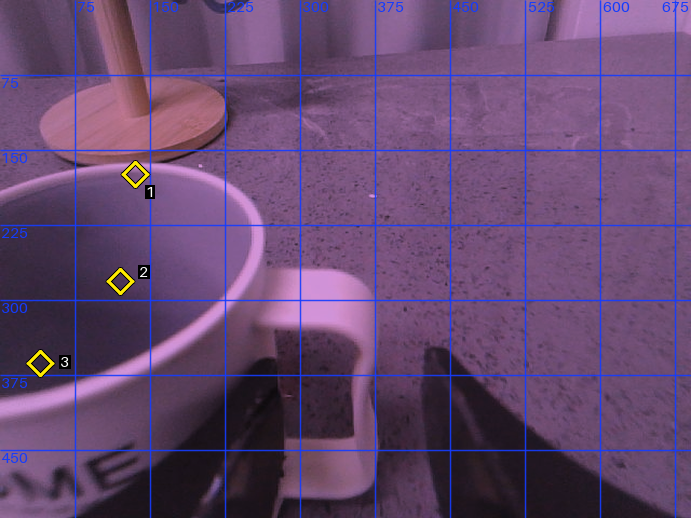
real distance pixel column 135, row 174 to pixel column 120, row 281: 3.3 cm
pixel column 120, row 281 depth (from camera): 15.6 cm
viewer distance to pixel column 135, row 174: 14.5 cm
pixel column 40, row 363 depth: 15.1 cm
